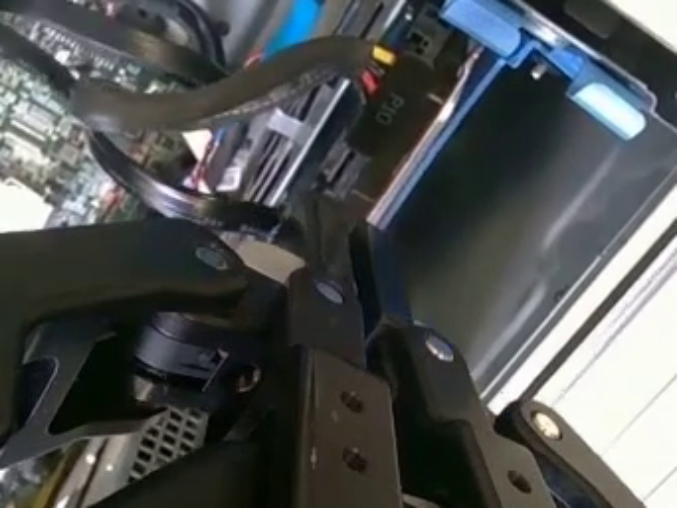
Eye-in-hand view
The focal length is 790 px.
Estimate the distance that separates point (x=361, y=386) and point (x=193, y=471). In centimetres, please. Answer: about 2.5 cm
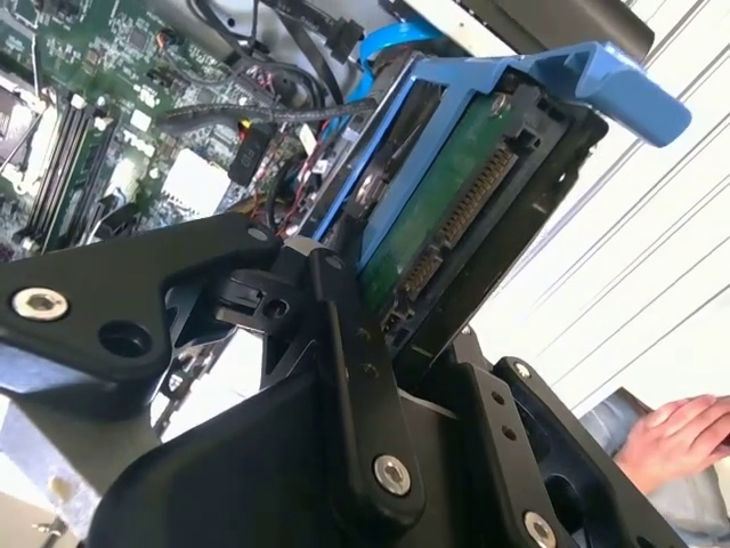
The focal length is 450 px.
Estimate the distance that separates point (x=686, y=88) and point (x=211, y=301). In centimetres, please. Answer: about 37.5 cm
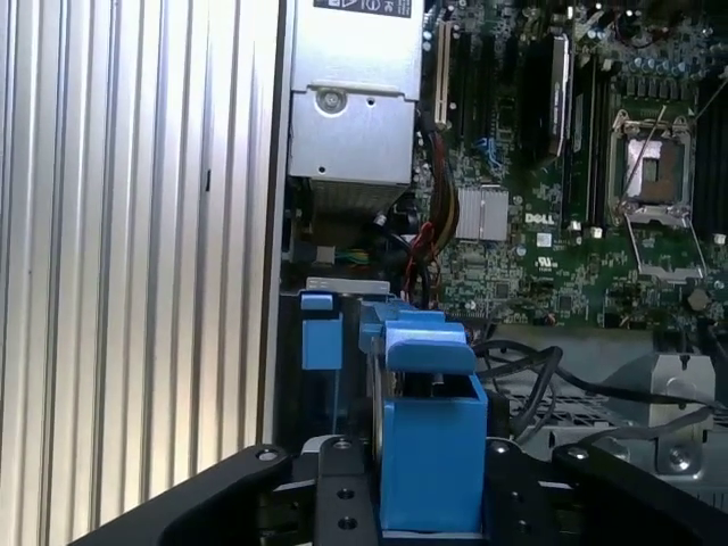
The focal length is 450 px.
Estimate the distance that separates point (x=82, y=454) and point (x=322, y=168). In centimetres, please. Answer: about 32.4 cm
